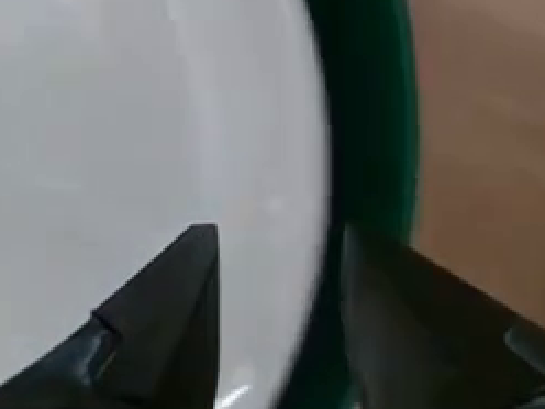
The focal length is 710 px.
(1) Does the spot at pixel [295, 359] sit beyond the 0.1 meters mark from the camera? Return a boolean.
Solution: true
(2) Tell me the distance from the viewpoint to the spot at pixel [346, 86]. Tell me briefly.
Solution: The depth of the spot at pixel [346, 86] is 0.177 meters.
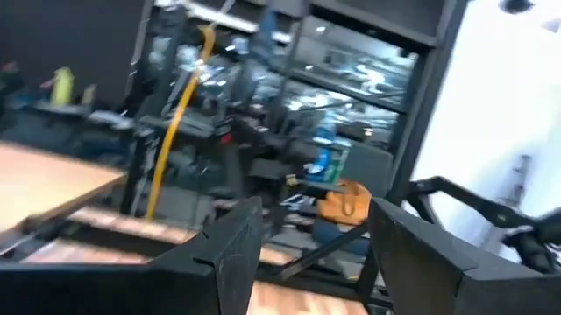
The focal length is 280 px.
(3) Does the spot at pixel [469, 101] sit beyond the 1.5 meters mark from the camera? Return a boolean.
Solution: true
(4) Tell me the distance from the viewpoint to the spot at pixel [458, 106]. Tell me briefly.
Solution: The depth of the spot at pixel [458, 106] is 3.097 meters.
